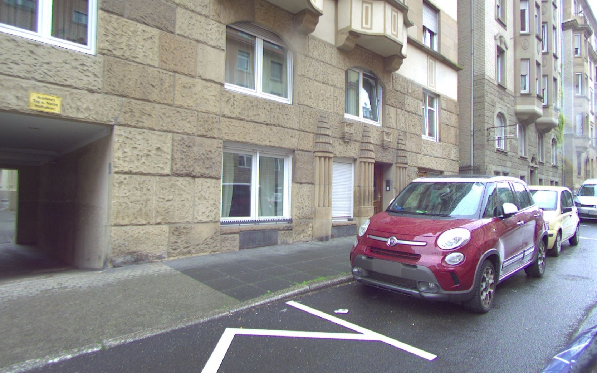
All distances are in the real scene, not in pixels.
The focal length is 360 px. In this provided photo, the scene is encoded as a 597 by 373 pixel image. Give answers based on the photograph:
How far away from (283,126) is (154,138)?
3064 mm

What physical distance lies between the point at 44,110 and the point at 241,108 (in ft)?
11.6

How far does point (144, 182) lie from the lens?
604 centimetres

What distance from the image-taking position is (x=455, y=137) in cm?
1461

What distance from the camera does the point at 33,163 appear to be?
40.5 ft

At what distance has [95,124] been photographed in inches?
231

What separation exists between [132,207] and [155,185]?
56cm

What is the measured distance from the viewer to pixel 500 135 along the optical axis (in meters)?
19.4

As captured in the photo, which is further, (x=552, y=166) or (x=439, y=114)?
(x=552, y=166)

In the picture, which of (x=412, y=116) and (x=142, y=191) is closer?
(x=142, y=191)

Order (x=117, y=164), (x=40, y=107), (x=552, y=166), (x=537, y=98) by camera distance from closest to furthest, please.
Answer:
(x=40, y=107) < (x=117, y=164) < (x=537, y=98) < (x=552, y=166)

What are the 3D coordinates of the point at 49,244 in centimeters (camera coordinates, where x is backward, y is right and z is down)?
(-1006, -728, 164)

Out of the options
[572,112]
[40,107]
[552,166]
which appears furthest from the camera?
[572,112]

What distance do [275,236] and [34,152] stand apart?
6978 mm

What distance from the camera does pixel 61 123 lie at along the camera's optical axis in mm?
5810

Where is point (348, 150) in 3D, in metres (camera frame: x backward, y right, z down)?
(-9.88, 1.37, -0.96)

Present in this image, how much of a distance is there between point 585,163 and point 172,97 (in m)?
38.2

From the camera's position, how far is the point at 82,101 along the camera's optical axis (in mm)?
5368

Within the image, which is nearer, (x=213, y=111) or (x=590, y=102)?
(x=213, y=111)

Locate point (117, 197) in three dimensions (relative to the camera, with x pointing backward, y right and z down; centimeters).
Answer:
(-572, -299, 18)

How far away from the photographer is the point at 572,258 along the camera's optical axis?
7.70 metres

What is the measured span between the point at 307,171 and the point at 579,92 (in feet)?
109

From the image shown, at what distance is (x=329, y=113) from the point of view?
933 centimetres
